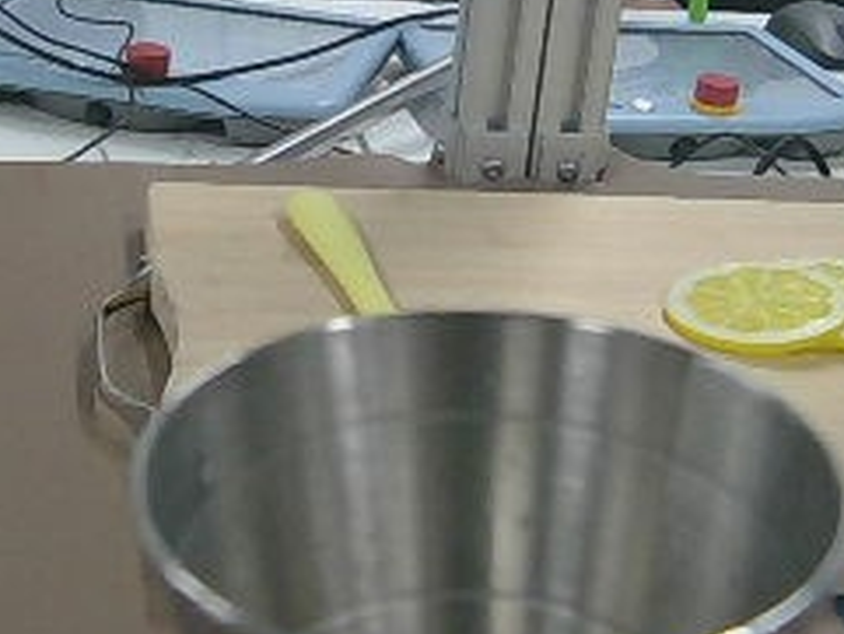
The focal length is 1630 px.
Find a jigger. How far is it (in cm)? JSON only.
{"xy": [499, 569], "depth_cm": 14.0}
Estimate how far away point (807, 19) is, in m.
1.334
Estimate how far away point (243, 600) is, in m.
0.131
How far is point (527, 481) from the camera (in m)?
0.141
